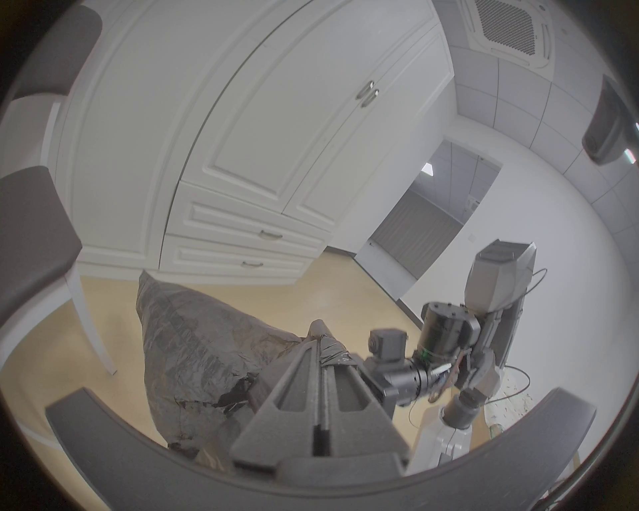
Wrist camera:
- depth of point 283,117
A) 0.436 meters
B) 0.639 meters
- A
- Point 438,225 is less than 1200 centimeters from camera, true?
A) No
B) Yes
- B
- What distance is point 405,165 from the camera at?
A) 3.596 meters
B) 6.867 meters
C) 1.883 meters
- C
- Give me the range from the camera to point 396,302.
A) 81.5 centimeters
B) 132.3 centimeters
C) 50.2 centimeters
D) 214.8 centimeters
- D
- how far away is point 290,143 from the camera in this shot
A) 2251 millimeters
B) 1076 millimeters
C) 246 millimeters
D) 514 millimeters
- D
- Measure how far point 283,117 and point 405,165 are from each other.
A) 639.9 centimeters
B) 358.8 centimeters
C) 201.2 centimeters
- C
